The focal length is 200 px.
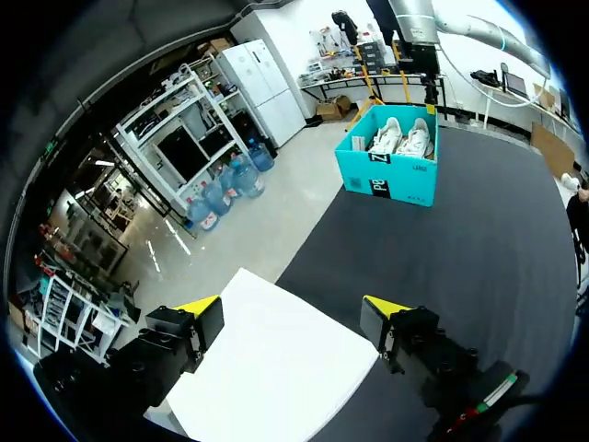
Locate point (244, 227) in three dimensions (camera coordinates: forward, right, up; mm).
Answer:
(2033, -515, -24)

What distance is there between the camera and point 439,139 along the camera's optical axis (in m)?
0.594

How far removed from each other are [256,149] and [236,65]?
1358 mm

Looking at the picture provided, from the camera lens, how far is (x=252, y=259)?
1.693 metres

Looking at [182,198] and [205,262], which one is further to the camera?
[182,198]

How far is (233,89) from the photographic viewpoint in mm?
2185

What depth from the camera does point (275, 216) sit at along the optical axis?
1.936 m

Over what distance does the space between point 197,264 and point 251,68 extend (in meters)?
2.818

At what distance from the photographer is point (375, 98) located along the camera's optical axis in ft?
6.914

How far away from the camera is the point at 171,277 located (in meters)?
2.026

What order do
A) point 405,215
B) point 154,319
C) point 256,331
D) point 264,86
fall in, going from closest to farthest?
point 154,319
point 256,331
point 405,215
point 264,86

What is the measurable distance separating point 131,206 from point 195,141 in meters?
4.883

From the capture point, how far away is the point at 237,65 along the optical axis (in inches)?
78.30

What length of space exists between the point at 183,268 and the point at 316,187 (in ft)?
5.916

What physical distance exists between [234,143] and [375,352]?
2.750m

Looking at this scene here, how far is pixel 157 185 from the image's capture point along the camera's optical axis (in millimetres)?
2038

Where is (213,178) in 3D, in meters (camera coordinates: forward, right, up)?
(2.522, -1.120, 0.668)

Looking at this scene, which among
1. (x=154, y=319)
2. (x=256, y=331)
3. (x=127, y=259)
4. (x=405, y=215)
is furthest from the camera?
(x=127, y=259)

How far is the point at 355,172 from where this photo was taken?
0.529 meters

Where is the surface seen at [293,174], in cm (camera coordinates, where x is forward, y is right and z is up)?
(232.9, 0.6, 62.7)

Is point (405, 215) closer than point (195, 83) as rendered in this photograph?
Yes

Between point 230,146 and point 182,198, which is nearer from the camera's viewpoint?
point 182,198

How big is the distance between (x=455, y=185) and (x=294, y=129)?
309.5cm
